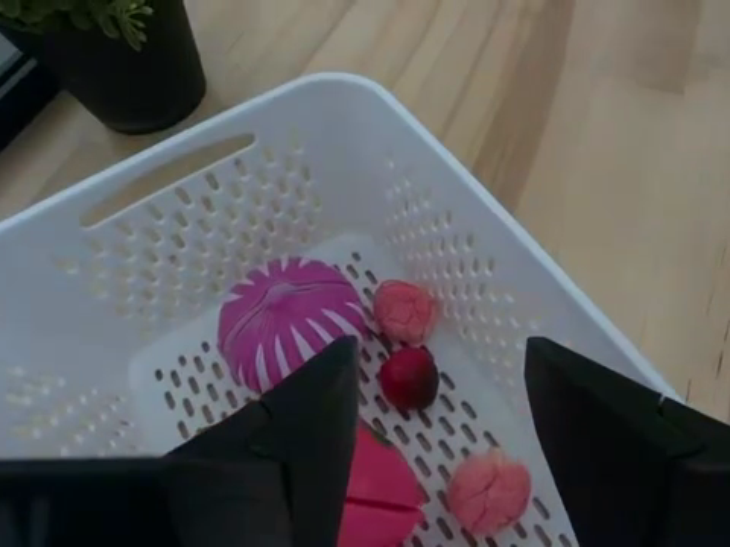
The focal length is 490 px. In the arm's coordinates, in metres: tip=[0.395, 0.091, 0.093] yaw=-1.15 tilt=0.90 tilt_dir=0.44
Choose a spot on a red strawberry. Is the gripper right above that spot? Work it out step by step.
Red strawberry: at (411, 374)
Spot straight below the gripper: (432, 453)
Gap right in the image: about -0.007 m
Gap up in the image: about 0.024 m
Image right, in the arm's axes = (cos(yaw), sin(yaw)) = (cos(-1.15), sin(-1.15)) = (0.408, -0.913)
Image up, in the arm's axes = (-sin(yaw), cos(yaw)) = (0.913, 0.408)
Move = gap right * image right + gap up * image up = -0.007 * (0.408, -0.913) + 0.024 * (0.913, 0.408) = (0.019, 0.016) m
Goal = tip + move = (0.395, 0.091) + (0.019, 0.016) = (0.414, 0.107) m
Distance to move = sqrt(0.019^2 + 0.016^2) = 0.025 m
Lined up (within 0.02 m)? 0.025 >= 0.02, so no
